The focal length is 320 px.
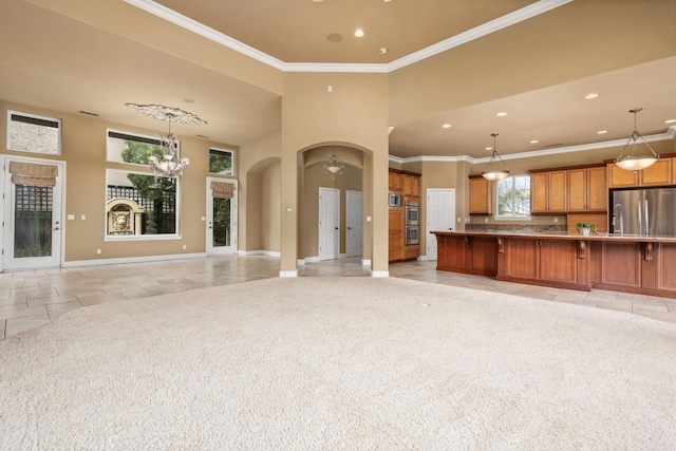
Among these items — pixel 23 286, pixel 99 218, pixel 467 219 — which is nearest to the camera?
pixel 23 286

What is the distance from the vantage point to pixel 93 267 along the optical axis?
745cm

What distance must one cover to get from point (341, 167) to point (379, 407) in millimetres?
7309

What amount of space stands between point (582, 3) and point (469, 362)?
15.3 ft

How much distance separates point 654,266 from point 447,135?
416 centimetres

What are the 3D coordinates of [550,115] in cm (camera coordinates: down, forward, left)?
(-194, 571, -376)

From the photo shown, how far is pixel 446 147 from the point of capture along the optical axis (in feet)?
27.0

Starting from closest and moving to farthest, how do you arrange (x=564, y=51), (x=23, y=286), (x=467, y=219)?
(x=564, y=51) < (x=23, y=286) < (x=467, y=219)

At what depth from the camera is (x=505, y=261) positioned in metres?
6.07

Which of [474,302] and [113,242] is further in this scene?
[113,242]

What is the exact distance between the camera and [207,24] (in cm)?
484

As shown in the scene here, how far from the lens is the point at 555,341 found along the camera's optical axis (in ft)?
9.44

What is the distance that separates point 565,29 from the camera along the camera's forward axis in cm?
423

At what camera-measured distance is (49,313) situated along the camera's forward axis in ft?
12.2

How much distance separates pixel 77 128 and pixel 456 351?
9.15 meters

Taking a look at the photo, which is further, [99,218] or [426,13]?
[99,218]

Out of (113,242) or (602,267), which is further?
(113,242)

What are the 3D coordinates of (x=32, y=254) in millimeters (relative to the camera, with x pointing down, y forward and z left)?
(620, 7039, 6653)

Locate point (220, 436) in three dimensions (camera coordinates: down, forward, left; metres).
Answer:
(1.02, 1.55, 0.57)

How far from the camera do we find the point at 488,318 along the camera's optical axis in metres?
3.57

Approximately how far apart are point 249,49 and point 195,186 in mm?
5182

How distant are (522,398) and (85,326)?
3.79m

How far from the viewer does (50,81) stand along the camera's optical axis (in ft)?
18.5
